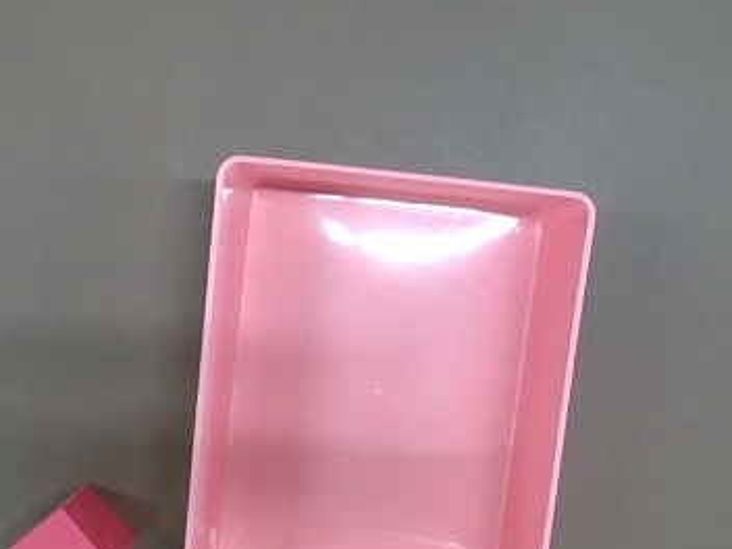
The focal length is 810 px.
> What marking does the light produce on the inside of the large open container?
A bright white glare
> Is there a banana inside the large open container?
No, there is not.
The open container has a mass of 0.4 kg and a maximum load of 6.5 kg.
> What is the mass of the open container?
The mass of the open container is 0.4 kg.
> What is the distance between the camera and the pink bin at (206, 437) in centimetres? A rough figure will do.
The depth is 54 cm.
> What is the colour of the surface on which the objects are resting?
The surface is grey.
